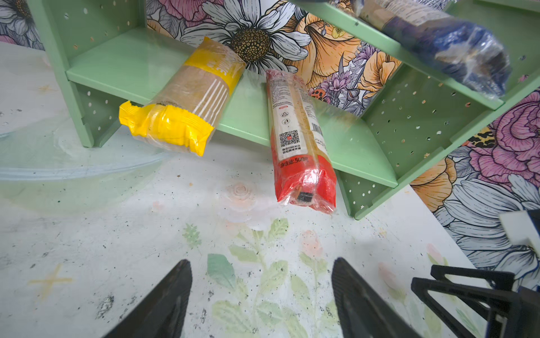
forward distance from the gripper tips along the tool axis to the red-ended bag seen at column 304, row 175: 4.3 inches.
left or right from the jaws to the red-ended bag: Right.
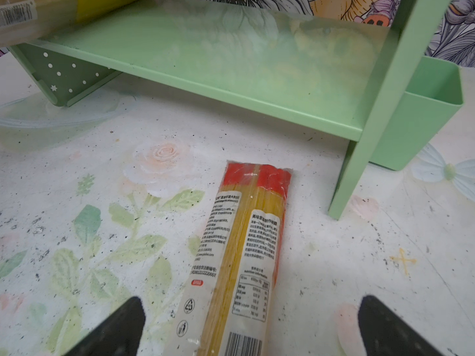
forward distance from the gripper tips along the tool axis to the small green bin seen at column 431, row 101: 6.3 inches.
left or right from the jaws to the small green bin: Right.
